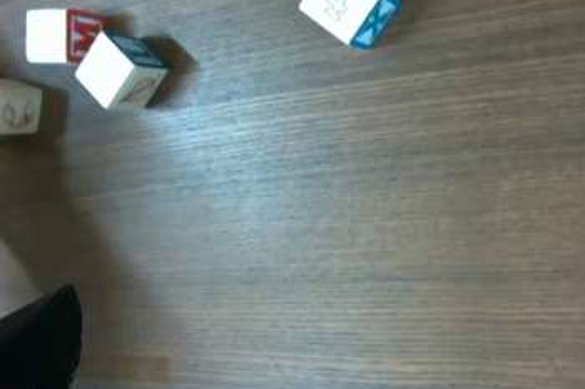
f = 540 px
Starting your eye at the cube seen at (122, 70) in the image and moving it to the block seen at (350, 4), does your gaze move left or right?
Right.
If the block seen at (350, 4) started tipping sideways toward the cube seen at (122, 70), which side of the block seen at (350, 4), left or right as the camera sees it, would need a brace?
Left.
